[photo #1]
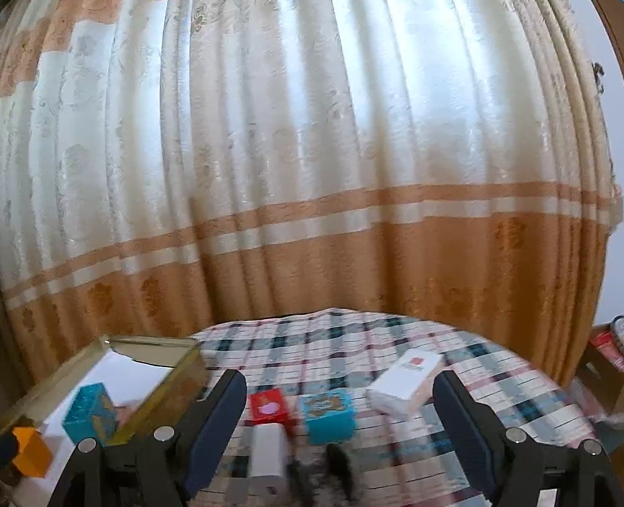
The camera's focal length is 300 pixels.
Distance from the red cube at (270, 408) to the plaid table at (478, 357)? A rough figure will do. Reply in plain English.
In the real scene, the plaid table at (478, 357) and the red cube at (270, 408) are separated by 22 cm, point to point.
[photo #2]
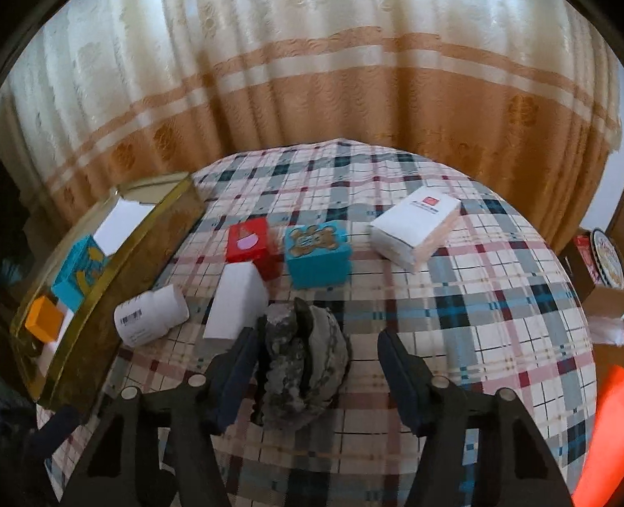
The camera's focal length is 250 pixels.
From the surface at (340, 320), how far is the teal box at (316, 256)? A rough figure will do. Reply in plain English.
Measured in 3D, the distance from the surface at (340, 320) to the teal box at (316, 256) is 4 cm.
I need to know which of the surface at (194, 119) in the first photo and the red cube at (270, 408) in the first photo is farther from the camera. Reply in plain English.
Comparing the surface at (194, 119) in the first photo with the red cube at (270, 408) in the first photo, the object at greater depth is the surface at (194, 119) in the first photo.
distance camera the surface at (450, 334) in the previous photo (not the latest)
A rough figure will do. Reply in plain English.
From the lens, the surface at (450, 334) in the previous photo (not the latest) is about 33 cm away.
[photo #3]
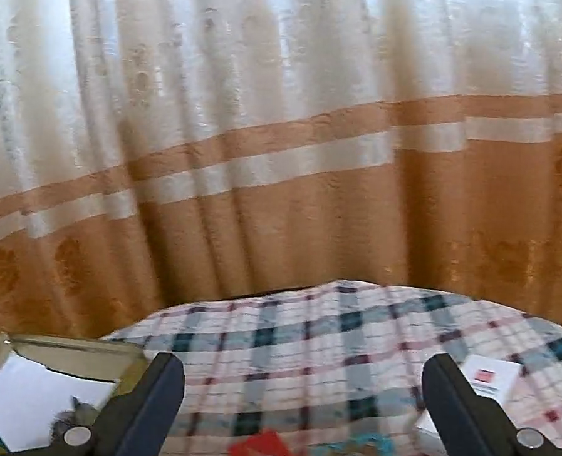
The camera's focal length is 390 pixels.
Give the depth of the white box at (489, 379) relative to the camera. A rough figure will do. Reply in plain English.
The z-distance from the camera to the white box at (489, 379) is 20 cm.
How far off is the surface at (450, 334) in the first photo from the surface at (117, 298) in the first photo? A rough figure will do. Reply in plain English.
In the real scene, the surface at (117, 298) in the first photo and the surface at (450, 334) in the first photo are separated by 71 cm, point to point.
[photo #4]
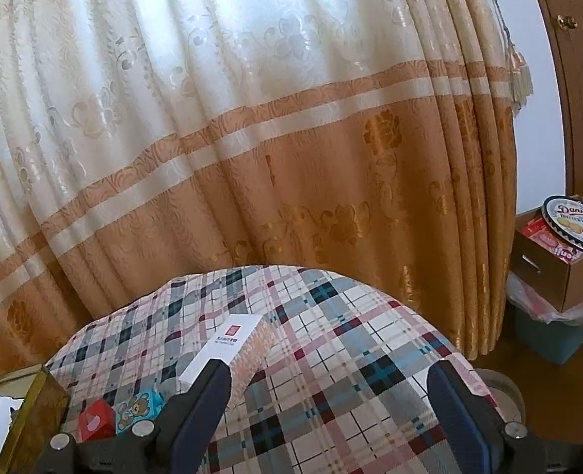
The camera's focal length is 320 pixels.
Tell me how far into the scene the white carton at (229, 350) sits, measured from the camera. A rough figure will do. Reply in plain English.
From the viewpoint of this photo, the white carton at (229, 350) is 22 cm away.
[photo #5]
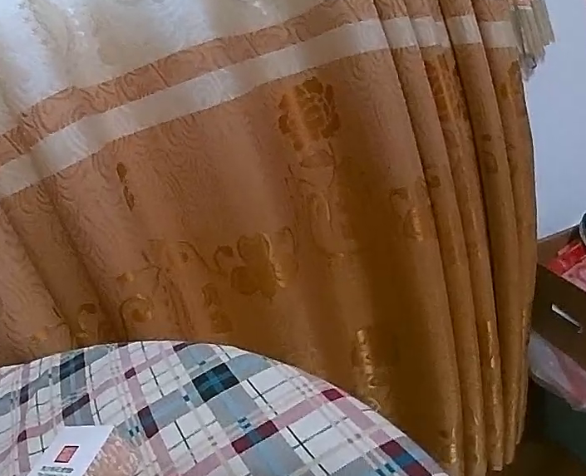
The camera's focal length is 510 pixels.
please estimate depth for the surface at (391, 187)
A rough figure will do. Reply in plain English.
The estimated depth of the surface at (391, 187) from the camera is 57 cm.
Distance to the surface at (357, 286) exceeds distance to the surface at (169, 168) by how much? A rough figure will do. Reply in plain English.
The front-to-back separation from the surface at (169, 168) back to the surface at (357, 286) is 14 cm.
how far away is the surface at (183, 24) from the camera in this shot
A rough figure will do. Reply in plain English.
Measured from the camera, the surface at (183, 24) is 47 cm away.
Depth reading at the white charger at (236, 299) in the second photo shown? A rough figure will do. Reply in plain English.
The range from the camera to the white charger at (236, 299) in the second photo shown is 13 cm.
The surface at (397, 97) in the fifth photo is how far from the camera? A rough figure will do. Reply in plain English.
The camera is separated from the surface at (397, 97) in the fifth photo by 53 cm.
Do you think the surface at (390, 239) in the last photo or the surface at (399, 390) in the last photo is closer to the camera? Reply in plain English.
Between the surface at (390, 239) in the last photo and the surface at (399, 390) in the last photo, the one more in the foreground is the surface at (390, 239) in the last photo.
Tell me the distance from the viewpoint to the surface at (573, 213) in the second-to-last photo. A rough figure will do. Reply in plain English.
The distance from the camera to the surface at (573, 213) in the second-to-last photo is 62 cm.
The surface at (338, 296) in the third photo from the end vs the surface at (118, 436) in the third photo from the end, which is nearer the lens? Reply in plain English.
Of the two, the surface at (338, 296) in the third photo from the end and the surface at (118, 436) in the third photo from the end, the one nearest the camera is the surface at (118, 436) in the third photo from the end.
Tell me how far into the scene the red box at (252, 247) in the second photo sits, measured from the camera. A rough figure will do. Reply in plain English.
From where the picture was taken, the red box at (252, 247) in the second photo is about 17 cm away.
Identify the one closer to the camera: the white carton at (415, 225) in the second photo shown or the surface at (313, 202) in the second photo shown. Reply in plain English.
In the depth comparison of the white carton at (415, 225) in the second photo shown and the surface at (313, 202) in the second photo shown, the closer one is the white carton at (415, 225) in the second photo shown.
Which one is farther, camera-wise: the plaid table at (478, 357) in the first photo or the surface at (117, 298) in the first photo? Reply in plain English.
Of the plaid table at (478, 357) in the first photo and the surface at (117, 298) in the first photo, the more remote from the camera is the surface at (117, 298) in the first photo.
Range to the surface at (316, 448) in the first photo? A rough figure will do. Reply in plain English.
The surface at (316, 448) in the first photo lies at roughly 20 cm from the camera.
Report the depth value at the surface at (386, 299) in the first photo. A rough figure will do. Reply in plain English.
The estimated depth of the surface at (386, 299) in the first photo from the camera is 54 cm.
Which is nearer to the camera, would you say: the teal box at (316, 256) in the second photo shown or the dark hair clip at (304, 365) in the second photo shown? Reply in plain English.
When the teal box at (316, 256) in the second photo shown and the dark hair clip at (304, 365) in the second photo shown are compared by distance to the camera, the closer is the dark hair clip.
